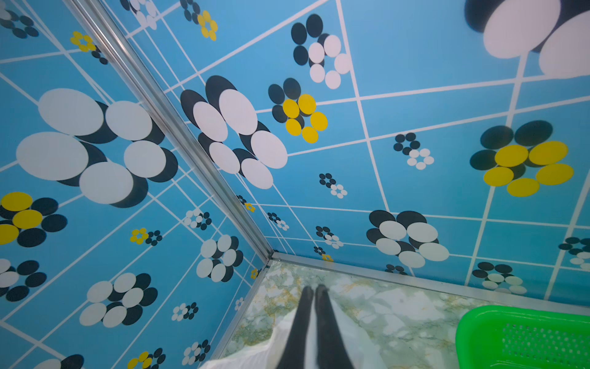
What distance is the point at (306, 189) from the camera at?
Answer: approximately 48 centimetres
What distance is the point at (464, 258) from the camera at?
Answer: approximately 41 centimetres
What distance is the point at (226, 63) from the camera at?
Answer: approximately 36 centimetres
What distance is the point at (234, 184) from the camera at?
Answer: approximately 59 centimetres
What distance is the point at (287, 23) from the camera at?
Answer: approximately 29 centimetres
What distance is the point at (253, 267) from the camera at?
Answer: approximately 71 centimetres
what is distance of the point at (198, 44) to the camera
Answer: approximately 36 centimetres
